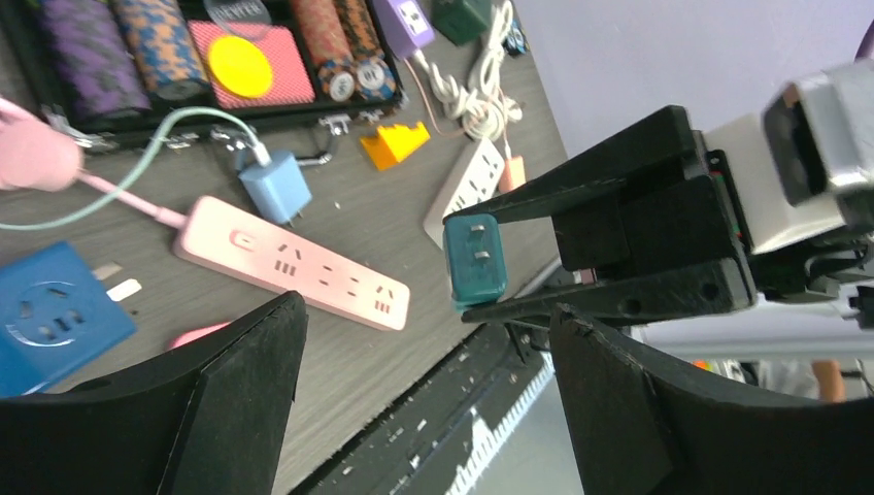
[request] Relative to the gripper, which way, right or left in the camera view, is the pink power strip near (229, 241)'s sideways misalignment? Format: JSON
[reply] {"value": "left"}
[request] Should someone who says the pink power strip appears right of the gripper in the wrist camera view be corrected? Format: JSON
[reply] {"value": "yes"}
